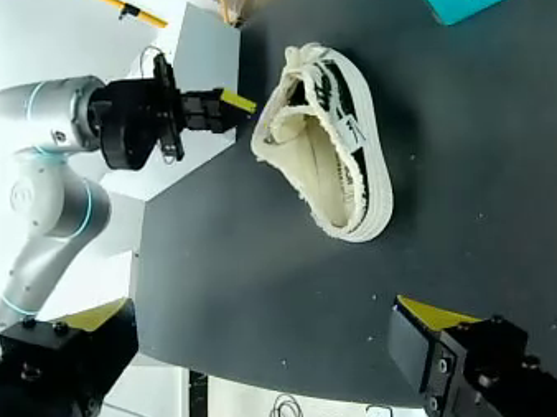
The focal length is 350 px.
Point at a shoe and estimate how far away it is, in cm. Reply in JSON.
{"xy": [320, 144], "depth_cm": 37.6}
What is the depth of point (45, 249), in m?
0.37
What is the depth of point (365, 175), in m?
0.32
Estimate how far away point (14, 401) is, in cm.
4.6
